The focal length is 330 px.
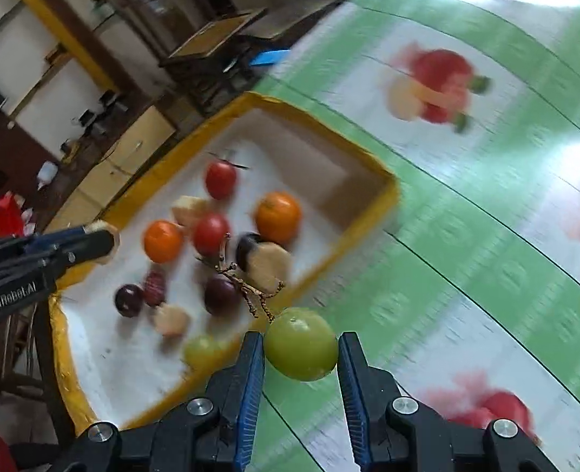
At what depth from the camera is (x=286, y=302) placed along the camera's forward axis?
185 millimetres

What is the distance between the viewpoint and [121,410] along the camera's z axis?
226 millimetres

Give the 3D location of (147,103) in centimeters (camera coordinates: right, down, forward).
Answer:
(-73.3, -69.3, 151.7)

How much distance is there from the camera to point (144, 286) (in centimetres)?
25.7

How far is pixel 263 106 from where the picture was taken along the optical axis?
294 mm

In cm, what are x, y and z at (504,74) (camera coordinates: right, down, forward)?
(18.7, -14.6, 22.5)

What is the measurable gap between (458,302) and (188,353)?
17.9 cm

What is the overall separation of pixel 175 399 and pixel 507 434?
0.577 ft

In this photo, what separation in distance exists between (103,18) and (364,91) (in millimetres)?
1866

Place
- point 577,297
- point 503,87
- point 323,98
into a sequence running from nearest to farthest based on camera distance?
1. point 577,297
2. point 503,87
3. point 323,98

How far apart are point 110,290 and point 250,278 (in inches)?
6.71

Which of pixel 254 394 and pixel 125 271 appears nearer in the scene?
pixel 254 394

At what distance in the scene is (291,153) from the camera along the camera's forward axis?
282mm

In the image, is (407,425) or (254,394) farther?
(254,394)

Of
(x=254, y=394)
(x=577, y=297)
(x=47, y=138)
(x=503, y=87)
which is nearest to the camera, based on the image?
(x=254, y=394)

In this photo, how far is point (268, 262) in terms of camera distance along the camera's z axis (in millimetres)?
219

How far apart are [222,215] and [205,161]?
70 mm

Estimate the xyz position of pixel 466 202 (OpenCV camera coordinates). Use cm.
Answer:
(12.5, -2.5, 21.3)

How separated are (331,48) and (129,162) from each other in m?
1.568

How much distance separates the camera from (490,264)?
0.186 meters

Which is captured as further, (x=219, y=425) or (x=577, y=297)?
(x=577, y=297)

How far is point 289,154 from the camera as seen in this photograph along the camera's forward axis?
0.282m

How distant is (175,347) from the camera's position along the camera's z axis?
23.9 cm
